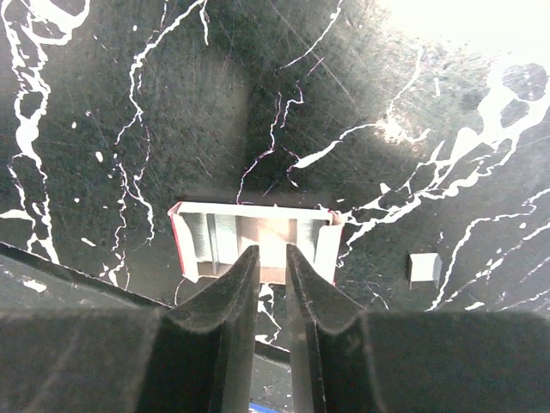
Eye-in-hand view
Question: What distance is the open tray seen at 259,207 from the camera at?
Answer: 148 millimetres

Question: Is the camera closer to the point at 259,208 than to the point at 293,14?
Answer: No

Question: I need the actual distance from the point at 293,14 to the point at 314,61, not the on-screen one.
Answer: 16 millimetres

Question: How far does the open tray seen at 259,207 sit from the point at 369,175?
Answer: 49 millimetres

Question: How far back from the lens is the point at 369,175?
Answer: 135 millimetres

